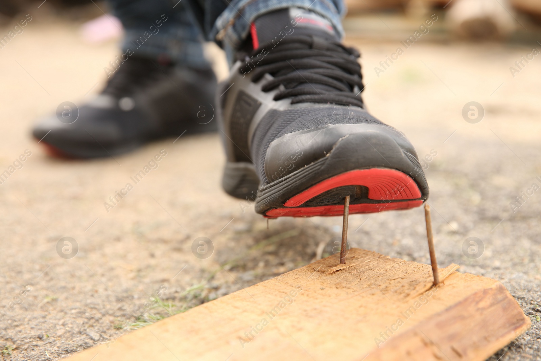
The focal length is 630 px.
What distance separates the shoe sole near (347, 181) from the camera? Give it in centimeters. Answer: Somewhere near 38.0 cm.
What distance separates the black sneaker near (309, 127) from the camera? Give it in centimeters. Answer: Somewhere near 40.8 cm.
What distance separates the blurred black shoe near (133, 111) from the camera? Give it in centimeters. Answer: Somewhere near 79.7 cm.
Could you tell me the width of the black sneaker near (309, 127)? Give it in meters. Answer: I'd estimate 0.119 m.
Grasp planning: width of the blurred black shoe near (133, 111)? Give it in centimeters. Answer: 10.3 cm
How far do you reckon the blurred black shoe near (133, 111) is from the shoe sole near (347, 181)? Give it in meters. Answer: About 0.479 m apart.
